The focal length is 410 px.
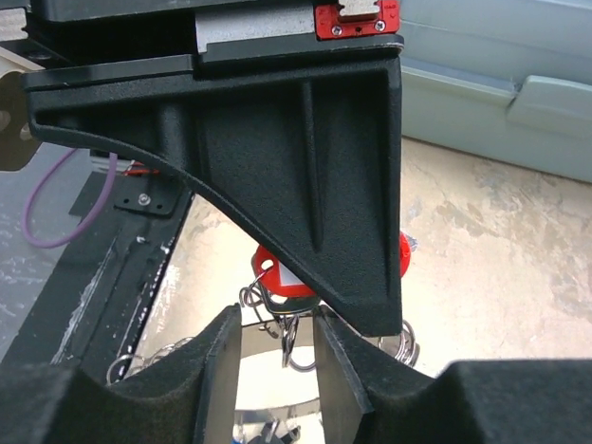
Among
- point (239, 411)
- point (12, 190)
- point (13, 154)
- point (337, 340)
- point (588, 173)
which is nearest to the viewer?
point (337, 340)

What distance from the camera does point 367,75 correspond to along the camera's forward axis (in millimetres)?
106

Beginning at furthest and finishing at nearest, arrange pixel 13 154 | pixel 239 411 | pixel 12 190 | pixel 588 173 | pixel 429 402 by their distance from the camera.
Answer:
pixel 588 173 > pixel 12 190 > pixel 239 411 > pixel 13 154 > pixel 429 402

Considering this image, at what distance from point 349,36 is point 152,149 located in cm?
6.0

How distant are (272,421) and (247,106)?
302 millimetres

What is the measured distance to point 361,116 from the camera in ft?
0.386

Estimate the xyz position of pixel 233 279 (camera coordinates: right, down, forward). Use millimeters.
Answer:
(-65, 60, 430)

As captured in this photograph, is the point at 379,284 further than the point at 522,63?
No

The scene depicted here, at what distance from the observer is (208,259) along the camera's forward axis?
44.3cm

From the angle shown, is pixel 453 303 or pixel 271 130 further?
pixel 453 303

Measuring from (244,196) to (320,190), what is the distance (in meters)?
0.022

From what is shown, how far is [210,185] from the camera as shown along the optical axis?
0.118 m

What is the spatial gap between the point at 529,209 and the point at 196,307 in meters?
0.405

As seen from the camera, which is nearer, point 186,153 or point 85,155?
point 186,153

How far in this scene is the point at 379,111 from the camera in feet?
0.370

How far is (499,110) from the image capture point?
1.528 ft

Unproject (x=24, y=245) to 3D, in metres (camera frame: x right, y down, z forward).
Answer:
(-0.295, 0.025, 0.433)

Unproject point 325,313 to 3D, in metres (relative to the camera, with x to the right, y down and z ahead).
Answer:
(0.009, 0.028, 0.127)

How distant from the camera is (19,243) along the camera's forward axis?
43.4 cm

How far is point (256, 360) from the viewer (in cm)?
38.4

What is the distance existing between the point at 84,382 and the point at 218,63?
8.3cm

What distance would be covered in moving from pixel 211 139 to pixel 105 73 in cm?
3.2

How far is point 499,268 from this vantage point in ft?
1.483
